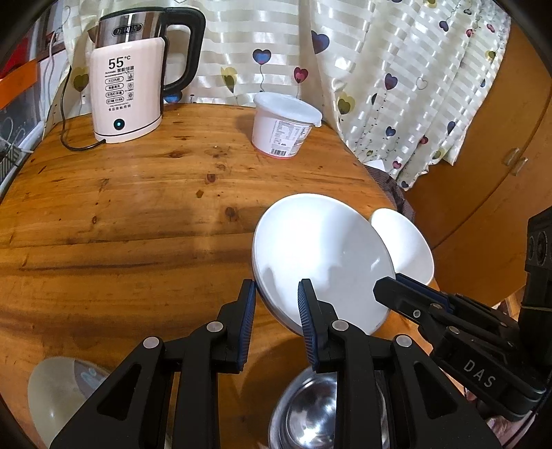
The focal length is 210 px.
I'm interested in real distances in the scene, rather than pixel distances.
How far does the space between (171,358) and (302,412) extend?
0.152 meters

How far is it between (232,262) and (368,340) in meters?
0.163

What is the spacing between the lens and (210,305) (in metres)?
0.181

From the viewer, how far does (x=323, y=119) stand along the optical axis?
1.818ft

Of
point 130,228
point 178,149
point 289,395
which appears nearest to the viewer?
point 289,395

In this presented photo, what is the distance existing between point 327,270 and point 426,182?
0.952 m

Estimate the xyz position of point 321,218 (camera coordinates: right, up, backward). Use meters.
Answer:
(0.038, 0.011, -0.169)

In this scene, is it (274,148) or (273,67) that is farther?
(273,67)

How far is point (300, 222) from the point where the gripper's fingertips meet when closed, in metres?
0.056

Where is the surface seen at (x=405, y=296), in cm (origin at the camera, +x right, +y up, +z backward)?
(8.4, -4.2, -11.3)

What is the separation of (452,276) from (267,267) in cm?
100.9

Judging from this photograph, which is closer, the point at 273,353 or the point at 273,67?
the point at 273,353

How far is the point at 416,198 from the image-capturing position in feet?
2.801

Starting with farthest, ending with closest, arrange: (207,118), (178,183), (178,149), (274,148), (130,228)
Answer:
(207,118)
(274,148)
(178,149)
(178,183)
(130,228)

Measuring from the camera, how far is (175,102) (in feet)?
1.297

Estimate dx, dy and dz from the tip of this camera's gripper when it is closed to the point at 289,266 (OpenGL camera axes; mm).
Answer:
(12, 10, -22)

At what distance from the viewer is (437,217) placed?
0.766m

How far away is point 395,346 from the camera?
0.061 meters

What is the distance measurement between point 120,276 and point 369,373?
21.3 cm

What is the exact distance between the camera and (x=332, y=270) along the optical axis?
17.1cm

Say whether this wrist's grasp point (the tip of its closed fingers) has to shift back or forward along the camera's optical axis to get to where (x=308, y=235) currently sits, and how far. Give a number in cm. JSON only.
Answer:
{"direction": "forward", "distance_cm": 3.6}

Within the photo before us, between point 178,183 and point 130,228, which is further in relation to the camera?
point 178,183

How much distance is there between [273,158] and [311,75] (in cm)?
33.5

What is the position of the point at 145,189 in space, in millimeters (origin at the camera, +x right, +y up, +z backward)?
(-166, 55, -234)

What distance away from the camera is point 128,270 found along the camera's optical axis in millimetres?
171

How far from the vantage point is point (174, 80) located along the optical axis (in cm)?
30.7

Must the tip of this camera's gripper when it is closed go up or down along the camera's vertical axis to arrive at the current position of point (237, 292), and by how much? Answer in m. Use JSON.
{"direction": "down", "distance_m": 0.024}
